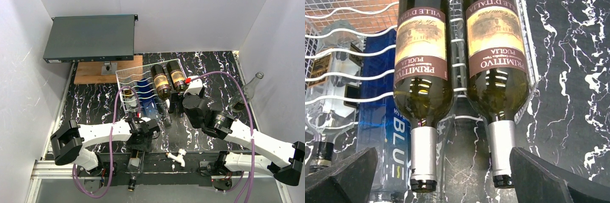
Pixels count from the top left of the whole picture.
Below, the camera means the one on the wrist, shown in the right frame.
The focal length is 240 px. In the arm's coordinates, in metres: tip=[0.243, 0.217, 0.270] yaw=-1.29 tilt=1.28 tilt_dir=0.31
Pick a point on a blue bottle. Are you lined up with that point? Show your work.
Blue bottle: at (382, 125)
Spot straight below the gripper: (459, 197)
Error right in the picture ≈ -0.106 m
Error up in the picture ≈ 0.096 m
Picture right, in the arm's axes = (cos(yaw), sin(yaw)) = (cos(-1.29), sin(-1.29)) = (0.277, -0.961)
Picture up, in the arm's axes = (-sin(yaw), cos(yaw)) = (0.961, 0.277)
Move = error right × picture right + error up × picture up = -0.106 × (0.277, -0.961) + 0.096 × (0.961, 0.277) = (0.063, 0.128) m
Target = tip + move = (0.243, 0.217) + (0.063, 0.128) = (0.306, 0.345) m
Length of the move = √(0.063² + 0.128²) = 0.143 m
Lined up (within 0.02 m)? 0.143 ≥ 0.02, so no
